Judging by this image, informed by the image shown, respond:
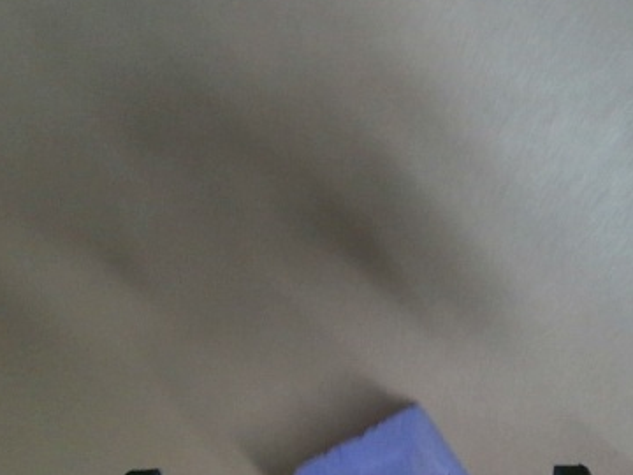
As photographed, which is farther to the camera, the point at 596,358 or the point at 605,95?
the point at 596,358

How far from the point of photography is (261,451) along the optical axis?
0.276m

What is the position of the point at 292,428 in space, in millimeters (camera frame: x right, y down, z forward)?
(-9, 75, 272)

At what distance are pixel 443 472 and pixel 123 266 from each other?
14.1cm

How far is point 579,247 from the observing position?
237 mm

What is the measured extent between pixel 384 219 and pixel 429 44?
0.063m

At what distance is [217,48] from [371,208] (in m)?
0.078

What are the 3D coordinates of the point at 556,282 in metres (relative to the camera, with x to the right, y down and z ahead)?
(0.088, 0.016, 0.241)

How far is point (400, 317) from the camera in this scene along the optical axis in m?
0.254

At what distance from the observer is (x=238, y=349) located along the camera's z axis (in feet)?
0.880

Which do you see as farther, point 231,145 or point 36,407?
point 36,407

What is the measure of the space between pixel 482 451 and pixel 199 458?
0.371 ft

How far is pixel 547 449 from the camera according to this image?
10.06 inches

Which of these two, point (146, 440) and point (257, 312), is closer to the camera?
point (257, 312)

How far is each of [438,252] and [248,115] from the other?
8.4 centimetres

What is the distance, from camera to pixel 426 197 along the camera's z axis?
24.3 centimetres

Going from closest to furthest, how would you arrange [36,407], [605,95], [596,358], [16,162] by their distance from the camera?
[605,95], [596,358], [16,162], [36,407]

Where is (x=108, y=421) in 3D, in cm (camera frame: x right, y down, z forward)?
(-8.2, 7.3, 28.5)

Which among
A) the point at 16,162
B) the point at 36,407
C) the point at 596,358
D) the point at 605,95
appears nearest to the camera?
the point at 605,95

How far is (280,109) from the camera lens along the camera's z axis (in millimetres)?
245

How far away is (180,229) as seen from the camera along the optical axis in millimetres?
261

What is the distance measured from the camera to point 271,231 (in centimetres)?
25.6

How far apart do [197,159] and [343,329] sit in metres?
0.083
